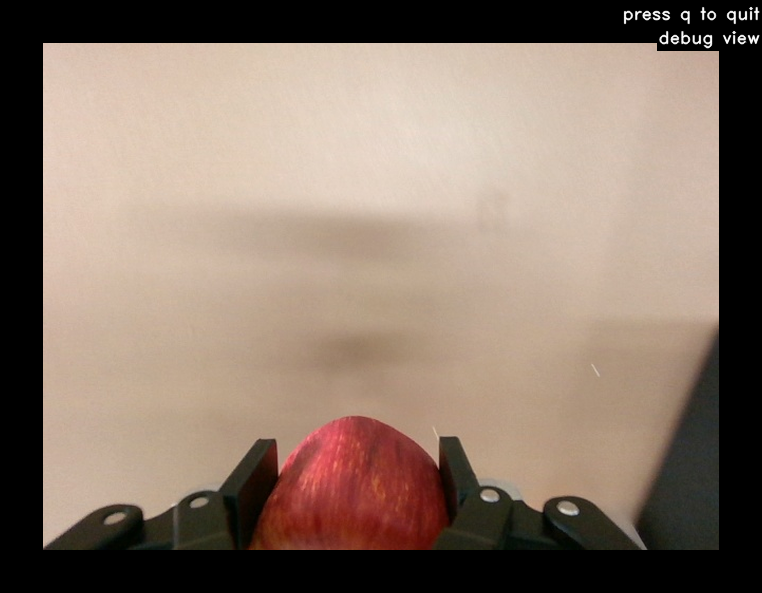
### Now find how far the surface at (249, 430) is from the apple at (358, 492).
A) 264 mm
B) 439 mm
A)

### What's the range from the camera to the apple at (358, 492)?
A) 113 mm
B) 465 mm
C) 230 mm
A)

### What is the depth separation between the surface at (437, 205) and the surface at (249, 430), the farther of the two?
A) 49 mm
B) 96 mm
A)

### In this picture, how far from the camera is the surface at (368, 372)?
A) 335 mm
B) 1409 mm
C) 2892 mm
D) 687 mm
A)

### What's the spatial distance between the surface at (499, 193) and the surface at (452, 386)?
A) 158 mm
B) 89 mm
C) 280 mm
A)

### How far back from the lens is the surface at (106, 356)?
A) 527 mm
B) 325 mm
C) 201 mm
B)

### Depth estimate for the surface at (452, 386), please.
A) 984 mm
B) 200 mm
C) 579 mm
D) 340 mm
D)

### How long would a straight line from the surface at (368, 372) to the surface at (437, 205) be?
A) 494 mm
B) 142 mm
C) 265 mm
B)

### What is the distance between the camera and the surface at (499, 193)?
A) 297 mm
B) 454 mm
A)

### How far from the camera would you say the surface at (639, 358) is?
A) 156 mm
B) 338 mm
B)

